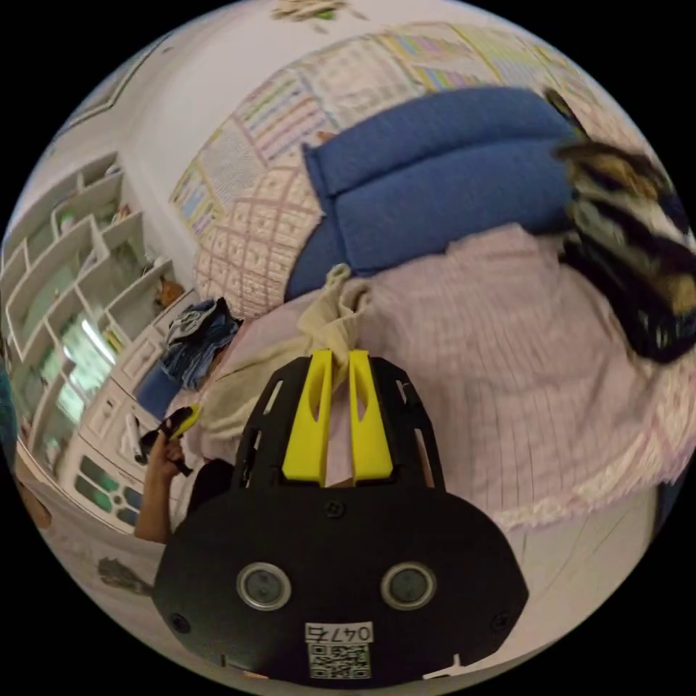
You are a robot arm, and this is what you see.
Work out which of the spot at (530, 347) and the spot at (341, 251) is closer to the camera.
Answer: the spot at (530, 347)
what is distance of the spot at (525, 363) to the camera
Answer: 28.1 cm
How far back from the lens is the spot at (256, 242)?
Answer: 86.2 cm
Which is the more distant of the spot at (515, 467) and the spot at (391, 185)?
Answer: the spot at (391, 185)
Tell me how far into the scene the spot at (459, 397) sits, measured from the camera.
Answer: 31.0 cm
Distance of the spot at (515, 467) relative to the spot at (530, 347)?
Answer: 22.3 cm
